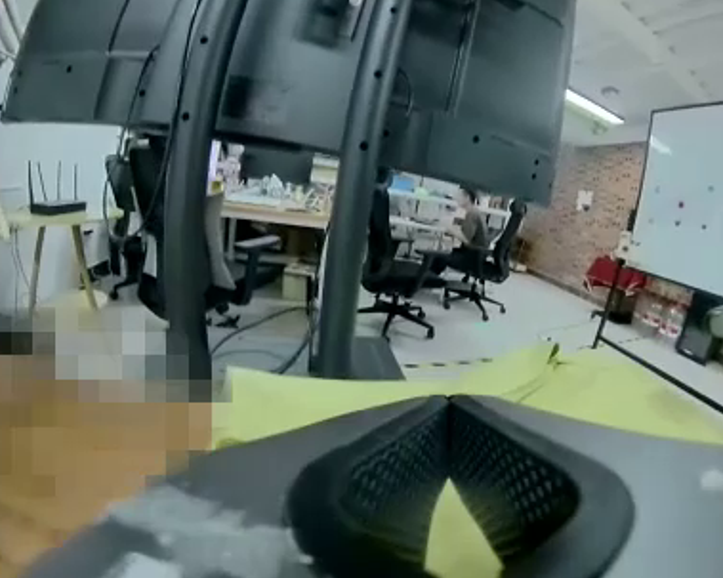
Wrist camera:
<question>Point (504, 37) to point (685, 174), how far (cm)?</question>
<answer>124</answer>
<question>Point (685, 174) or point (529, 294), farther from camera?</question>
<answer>point (529, 294)</answer>
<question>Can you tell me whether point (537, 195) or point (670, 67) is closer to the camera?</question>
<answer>point (537, 195)</answer>
